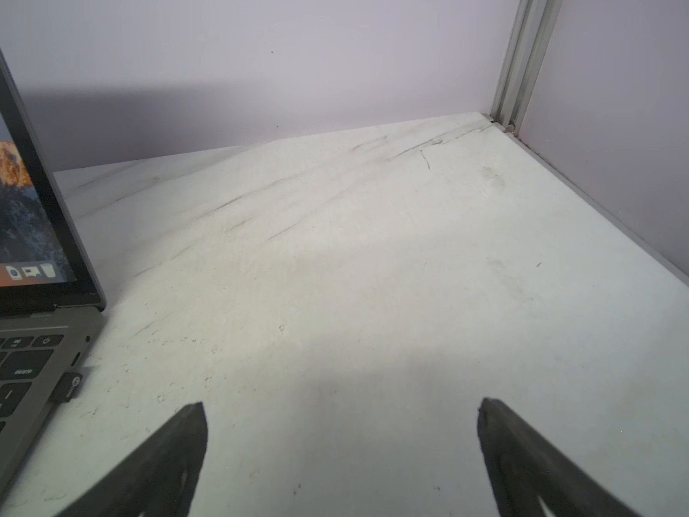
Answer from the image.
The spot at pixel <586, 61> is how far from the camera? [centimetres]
28.4 cm
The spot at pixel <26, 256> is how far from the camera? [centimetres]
17.5 cm
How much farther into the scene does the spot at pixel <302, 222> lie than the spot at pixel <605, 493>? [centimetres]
19.1 cm
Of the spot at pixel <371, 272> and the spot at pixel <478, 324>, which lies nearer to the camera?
the spot at pixel <478, 324>
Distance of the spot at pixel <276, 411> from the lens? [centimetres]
15.3 cm
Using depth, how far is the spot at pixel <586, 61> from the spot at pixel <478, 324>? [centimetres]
28.4 cm
